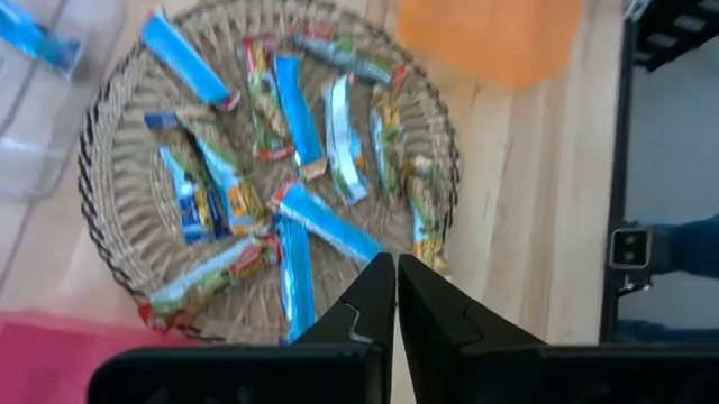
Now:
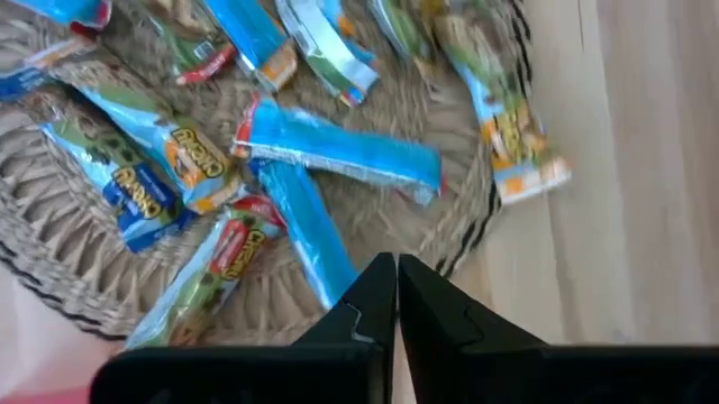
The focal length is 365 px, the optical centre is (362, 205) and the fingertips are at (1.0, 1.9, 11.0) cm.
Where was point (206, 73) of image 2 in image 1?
[271, 156]
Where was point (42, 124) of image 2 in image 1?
[162, 146]
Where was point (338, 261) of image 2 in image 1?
[306, 292]
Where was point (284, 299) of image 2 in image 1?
[261, 305]
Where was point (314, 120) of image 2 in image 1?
[322, 205]
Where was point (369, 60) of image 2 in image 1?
[365, 183]
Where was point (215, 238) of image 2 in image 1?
[237, 251]
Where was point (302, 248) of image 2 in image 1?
[287, 276]
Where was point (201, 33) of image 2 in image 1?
[279, 135]
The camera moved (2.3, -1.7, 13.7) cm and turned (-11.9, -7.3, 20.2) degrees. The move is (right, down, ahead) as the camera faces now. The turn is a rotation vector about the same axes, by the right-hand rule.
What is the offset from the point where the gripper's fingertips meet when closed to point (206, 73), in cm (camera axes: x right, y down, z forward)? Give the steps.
Match in image 1: (271, 156)
Lens distortion: small
Corrected for the turn = (271, 156) rotated by (11.9, 7.3, -20.2) degrees = (291, 107)
Disparity in x = 291 - 206 = 85 px
Pixels from centre = 291 - 362 = -71 px
Depth = (focal length * move right - pixels from centre * move ahead) / disparity = (365 * 2.3 - (-71) * 13.7) / 85 = (839.5 - (-972.7)) / 85 = 1812.2 / 85 = 21.3 cm
Right of the camera = (x - centre x) * depth / focal length = (206 - 362) * 21.3 / 365 = -9.1 cm
Down from the camera = (y - centre y) * depth / focal length = (73 - 205) * 21.3 / 365 = -7.7 cm
Offset = (right, down, depth) - fingertips = (-9.1, -7.7, 21.3) - (1.0, 1.9, 11.0) = (-10.1, -9.6, 10.3) cm
Is that point where the fingertips would close? no
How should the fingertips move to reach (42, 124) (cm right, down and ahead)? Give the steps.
Match in image 1: (162, 146)
Lens distortion: small
Corrected for the turn = (162, 146) rotated by (11.9, 7.3, -20.2) degrees = (192, 137)
Disparity in x = 192 - 42 = 150 px
Pixels from centre = 192 - 362 = -170 px
Depth = (focal length * move right - pixels from centre * move ahead) / disparity = (365 * 2.3 - (-170) * 13.7) / 150 = (839.5 - (-2329)) / 150 = 3168.5 / 150 = 21.1 cm
Right of the camera: about -18.8 cm
Down from the camera: about -4.8 cm
Offset = (right, down, depth) - fingertips = (-18.8, -4.8, 21.1) - (1.0, 1.9, 11.0) = (-19.8, -6.7, 10.1) cm
Is that point where the fingertips would close? no
